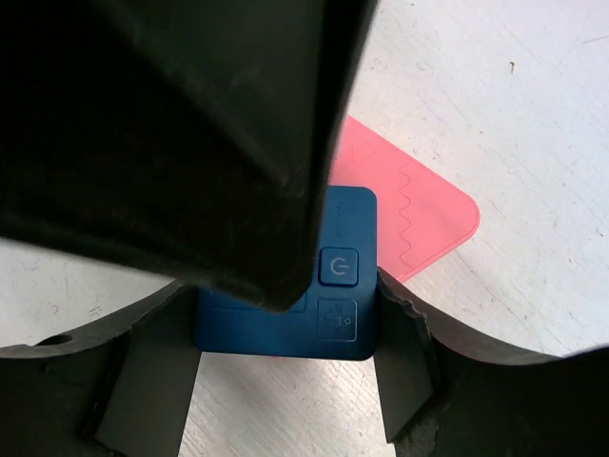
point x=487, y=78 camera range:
269 mm
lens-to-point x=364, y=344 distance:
115 mm
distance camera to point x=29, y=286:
192 mm
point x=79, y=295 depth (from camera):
195 mm
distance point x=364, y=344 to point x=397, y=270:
74 mm
